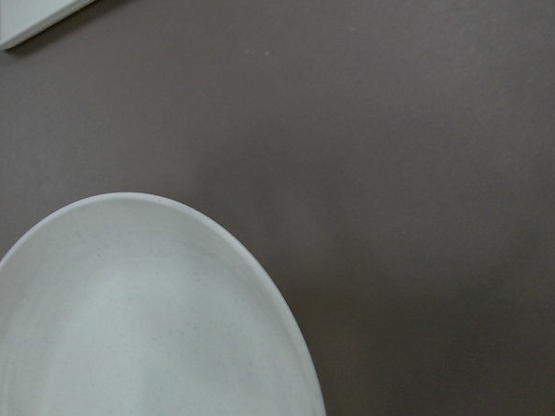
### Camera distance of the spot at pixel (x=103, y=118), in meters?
0.305 meters

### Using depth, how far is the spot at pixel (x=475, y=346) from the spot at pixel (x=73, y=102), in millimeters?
302 millimeters

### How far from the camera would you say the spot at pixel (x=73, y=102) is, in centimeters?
31.9 centimeters

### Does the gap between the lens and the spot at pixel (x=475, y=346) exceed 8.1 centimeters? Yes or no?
yes

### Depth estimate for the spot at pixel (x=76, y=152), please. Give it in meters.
0.308 meters

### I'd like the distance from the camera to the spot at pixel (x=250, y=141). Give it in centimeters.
25.5 centimeters

